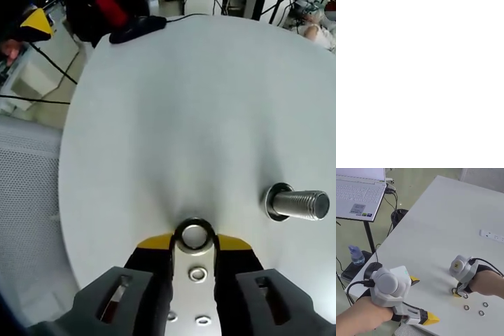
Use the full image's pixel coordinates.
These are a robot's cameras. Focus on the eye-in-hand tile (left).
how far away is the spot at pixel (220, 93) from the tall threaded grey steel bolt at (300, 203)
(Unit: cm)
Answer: ~13.1 centimetres
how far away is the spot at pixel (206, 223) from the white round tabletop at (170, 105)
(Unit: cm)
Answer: ~12.0 centimetres
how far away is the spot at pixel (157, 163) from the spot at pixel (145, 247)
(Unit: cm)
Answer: ~7.7 centimetres
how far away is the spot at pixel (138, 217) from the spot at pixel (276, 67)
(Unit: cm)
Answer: ~26.3 centimetres
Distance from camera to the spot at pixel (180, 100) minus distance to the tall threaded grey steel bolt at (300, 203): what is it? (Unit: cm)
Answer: ~8.4 centimetres
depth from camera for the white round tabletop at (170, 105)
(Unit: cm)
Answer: ~14.6 centimetres
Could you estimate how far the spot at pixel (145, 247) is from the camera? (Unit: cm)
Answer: ~8.2 centimetres
